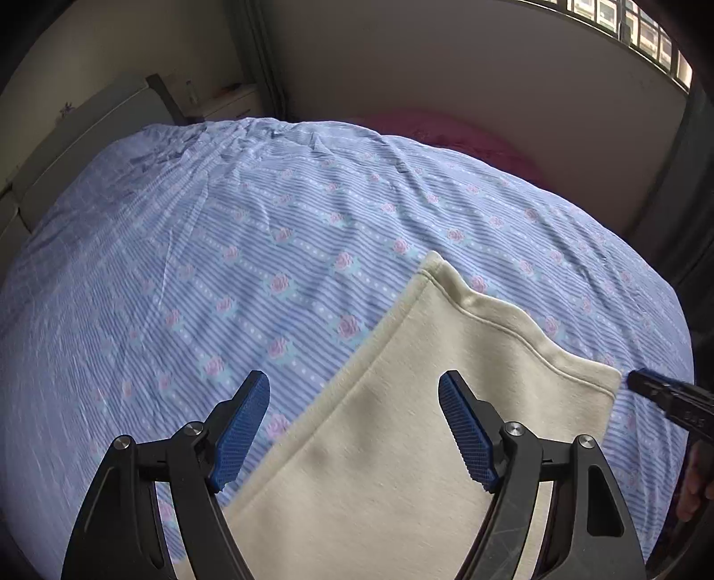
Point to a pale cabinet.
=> (236, 105)
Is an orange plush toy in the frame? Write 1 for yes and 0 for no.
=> 0
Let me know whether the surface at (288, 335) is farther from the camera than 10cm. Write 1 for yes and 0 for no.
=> 1
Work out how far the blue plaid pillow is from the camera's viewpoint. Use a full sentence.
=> I don't see any blue plaid pillow in this image.
